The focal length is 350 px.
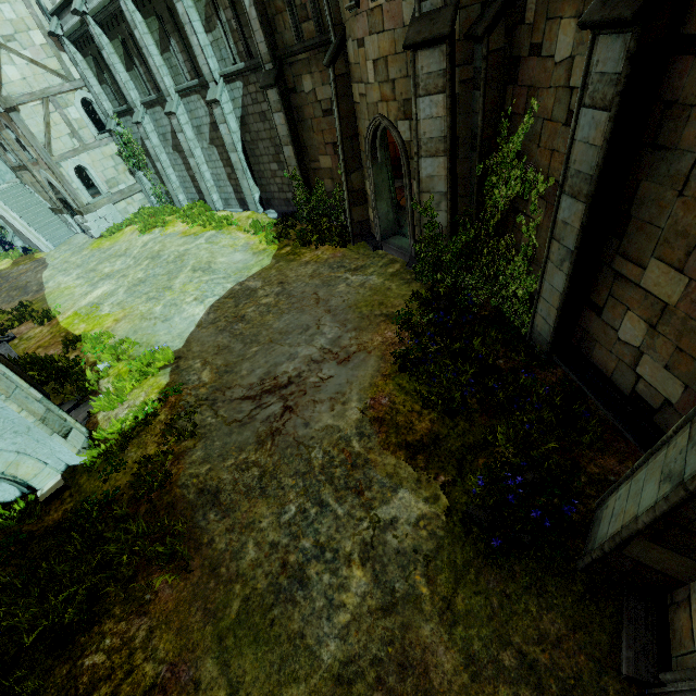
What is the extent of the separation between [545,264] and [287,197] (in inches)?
521

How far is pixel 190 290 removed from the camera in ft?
41.1

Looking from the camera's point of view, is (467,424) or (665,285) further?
(467,424)

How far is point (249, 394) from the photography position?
27.5ft

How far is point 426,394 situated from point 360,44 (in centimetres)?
874

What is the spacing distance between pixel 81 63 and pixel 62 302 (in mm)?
14241

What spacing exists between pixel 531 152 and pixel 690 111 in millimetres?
3101

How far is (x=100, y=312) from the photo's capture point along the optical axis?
1303 centimetres

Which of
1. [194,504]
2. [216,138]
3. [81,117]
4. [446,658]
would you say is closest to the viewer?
[446,658]

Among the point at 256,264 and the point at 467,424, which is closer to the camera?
the point at 467,424

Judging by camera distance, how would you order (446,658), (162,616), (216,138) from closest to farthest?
(446,658) → (162,616) → (216,138)

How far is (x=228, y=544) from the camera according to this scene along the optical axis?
228 inches

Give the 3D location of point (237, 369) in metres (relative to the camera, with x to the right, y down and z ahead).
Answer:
(-2.91, 0.56, 9.17)

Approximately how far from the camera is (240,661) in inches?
185

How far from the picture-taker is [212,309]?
37.6 ft

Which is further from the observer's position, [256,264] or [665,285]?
[256,264]

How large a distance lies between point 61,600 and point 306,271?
32.9 ft

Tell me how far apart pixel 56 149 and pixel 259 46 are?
15508mm

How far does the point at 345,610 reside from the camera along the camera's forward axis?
4887 millimetres

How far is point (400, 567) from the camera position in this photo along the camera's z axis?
198 inches

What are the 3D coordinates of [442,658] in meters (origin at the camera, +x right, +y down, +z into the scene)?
(1.17, 3.85, 4.31)

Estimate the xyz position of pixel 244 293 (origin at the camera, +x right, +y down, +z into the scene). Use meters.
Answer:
(-3.62, -1.91, 12.13)

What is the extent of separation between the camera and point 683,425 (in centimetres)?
327
